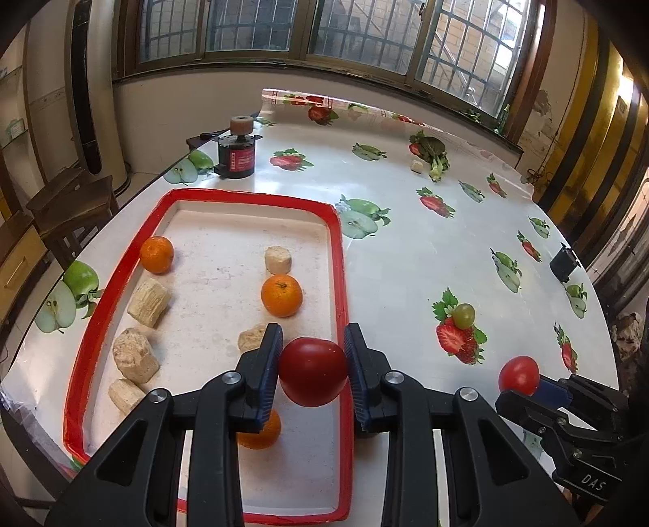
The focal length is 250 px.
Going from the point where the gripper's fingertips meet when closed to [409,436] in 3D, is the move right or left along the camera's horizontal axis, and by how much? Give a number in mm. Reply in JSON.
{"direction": "right", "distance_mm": 27}

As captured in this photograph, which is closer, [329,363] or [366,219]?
[329,363]

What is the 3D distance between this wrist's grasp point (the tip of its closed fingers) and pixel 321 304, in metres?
0.097

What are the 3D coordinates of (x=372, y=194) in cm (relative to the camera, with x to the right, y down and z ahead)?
(9.5, -11.3, 37.5)

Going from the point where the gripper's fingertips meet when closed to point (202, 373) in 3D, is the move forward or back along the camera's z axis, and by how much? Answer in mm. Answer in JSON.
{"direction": "forward", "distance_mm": 35}

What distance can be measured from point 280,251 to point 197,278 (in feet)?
0.276

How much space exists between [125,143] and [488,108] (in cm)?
264.0

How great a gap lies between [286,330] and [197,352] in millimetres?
76

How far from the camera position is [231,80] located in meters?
1.087

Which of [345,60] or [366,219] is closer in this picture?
[366,219]

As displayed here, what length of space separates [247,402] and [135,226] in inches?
10.42

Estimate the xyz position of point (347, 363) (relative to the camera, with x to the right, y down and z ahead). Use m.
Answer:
(0.016, 0.043, 0.105)

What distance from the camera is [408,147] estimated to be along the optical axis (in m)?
0.554

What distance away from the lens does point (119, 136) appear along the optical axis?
135.5 centimetres

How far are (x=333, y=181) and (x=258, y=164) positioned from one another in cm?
12.8

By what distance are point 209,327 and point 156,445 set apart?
15.3 centimetres

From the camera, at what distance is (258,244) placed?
26.2 cm

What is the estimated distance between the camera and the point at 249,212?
288mm

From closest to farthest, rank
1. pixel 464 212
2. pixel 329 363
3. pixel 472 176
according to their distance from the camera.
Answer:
pixel 329 363 → pixel 464 212 → pixel 472 176

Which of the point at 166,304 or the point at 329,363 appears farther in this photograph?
the point at 166,304

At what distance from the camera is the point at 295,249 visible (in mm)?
267

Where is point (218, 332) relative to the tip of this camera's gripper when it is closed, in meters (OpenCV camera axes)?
(-0.077, 0.020, 0.060)

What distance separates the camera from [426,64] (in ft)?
3.140

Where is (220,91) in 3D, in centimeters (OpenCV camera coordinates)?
(-54.5, -103.6, 114.0)

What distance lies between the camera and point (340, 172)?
0.407 metres

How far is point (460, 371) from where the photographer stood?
7.80 inches

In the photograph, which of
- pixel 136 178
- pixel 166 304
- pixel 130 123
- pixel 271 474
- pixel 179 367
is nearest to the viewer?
pixel 271 474
